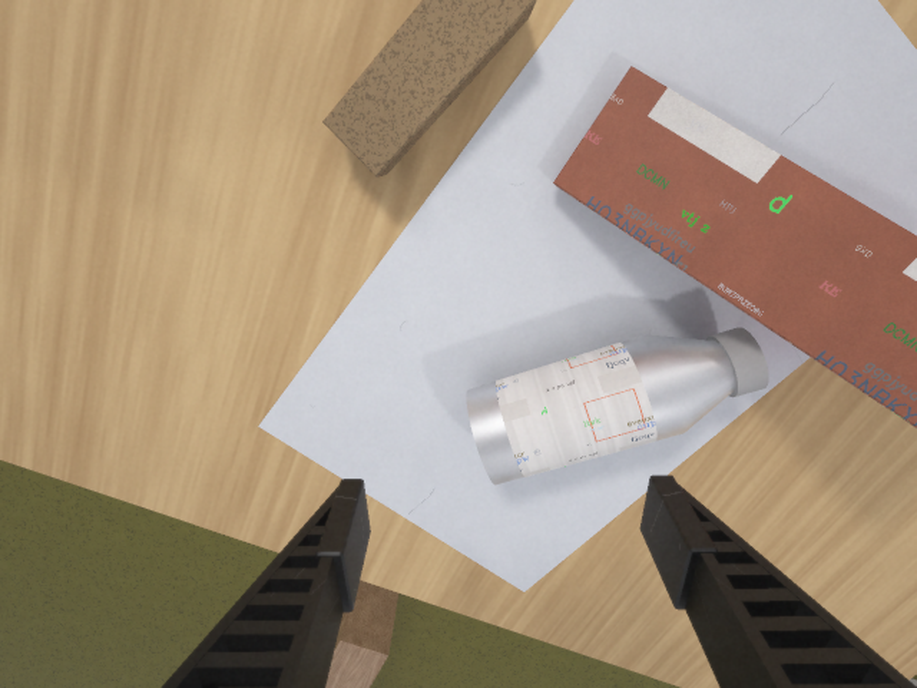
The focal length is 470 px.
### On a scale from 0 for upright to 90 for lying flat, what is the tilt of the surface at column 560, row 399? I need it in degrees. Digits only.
43

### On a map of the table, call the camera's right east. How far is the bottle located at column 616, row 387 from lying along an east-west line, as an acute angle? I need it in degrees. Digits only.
20

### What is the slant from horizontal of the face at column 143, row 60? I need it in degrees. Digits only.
0

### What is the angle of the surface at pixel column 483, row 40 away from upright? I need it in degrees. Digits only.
89

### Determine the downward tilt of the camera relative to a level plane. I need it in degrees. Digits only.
67

